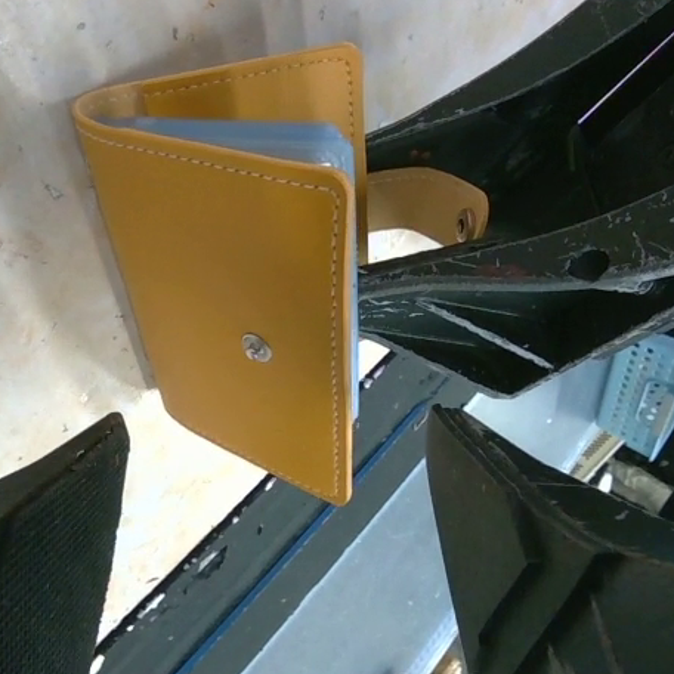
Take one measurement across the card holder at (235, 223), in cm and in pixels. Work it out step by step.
Real size ≈ 11.5 cm
Edges: (214, 68), (287, 480)
Size in the image = √((287 - 214)² + (480 - 68)²) = 418 px
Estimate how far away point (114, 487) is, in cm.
13.0
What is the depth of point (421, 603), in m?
0.589
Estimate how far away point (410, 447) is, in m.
0.407
